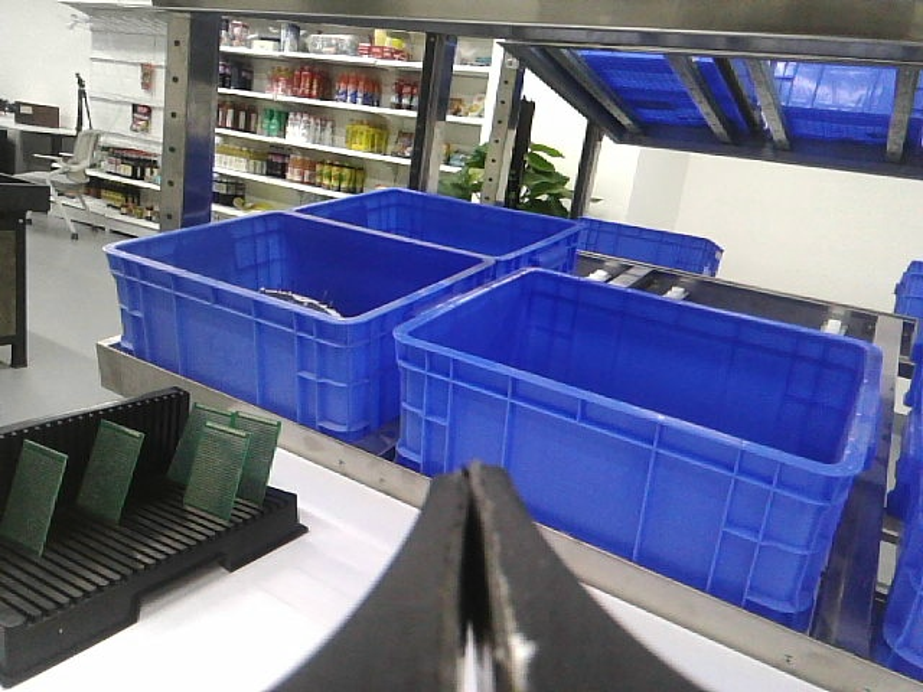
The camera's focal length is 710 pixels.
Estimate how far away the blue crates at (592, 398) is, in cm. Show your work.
Actual size ~ 42.2 cm
Opposite edges: (399, 327), (850, 493)
Size in pixels = sqrt((850 - 399)**2 + (493 - 327)**2) = 481 px
Distance = focal length * actual size / size in pixels = 710 * 42.2 / 481 = 62.3 cm
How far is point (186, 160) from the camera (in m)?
1.046
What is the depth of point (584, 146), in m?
2.377
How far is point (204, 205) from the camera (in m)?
1.098
